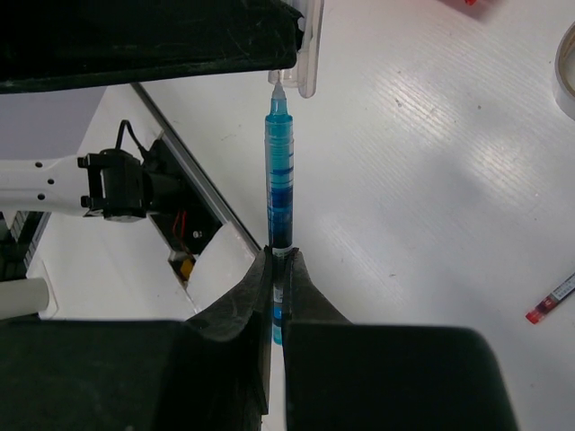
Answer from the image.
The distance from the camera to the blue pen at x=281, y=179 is 121 mm.
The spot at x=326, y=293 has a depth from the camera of 406 mm.
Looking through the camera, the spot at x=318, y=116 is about 414 mm away.
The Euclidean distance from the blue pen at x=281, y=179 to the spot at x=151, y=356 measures 93 mm.
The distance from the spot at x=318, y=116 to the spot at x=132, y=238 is 411 mm.
